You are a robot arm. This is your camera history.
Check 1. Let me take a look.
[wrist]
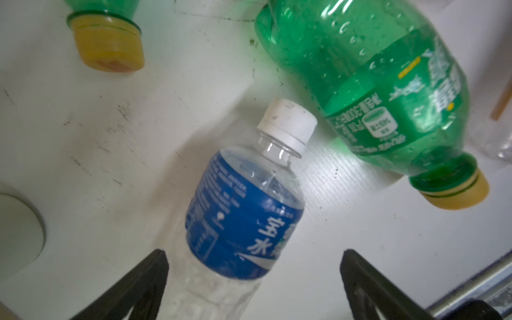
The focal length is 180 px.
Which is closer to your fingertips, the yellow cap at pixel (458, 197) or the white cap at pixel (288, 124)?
white cap

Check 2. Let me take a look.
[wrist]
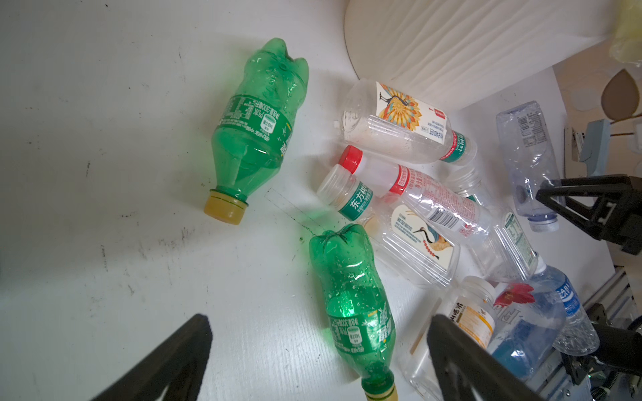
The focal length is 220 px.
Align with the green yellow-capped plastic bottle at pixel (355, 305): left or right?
right

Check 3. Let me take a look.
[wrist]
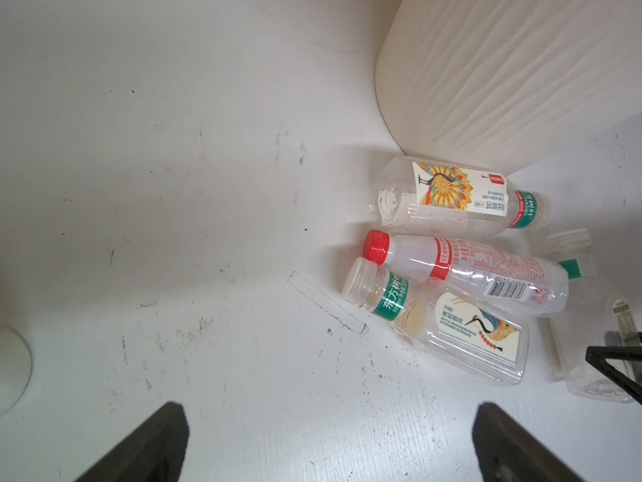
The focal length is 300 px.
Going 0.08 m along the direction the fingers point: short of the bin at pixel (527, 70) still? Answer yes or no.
yes

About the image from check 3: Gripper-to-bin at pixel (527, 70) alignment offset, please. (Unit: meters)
right 0.142, then up 0.102

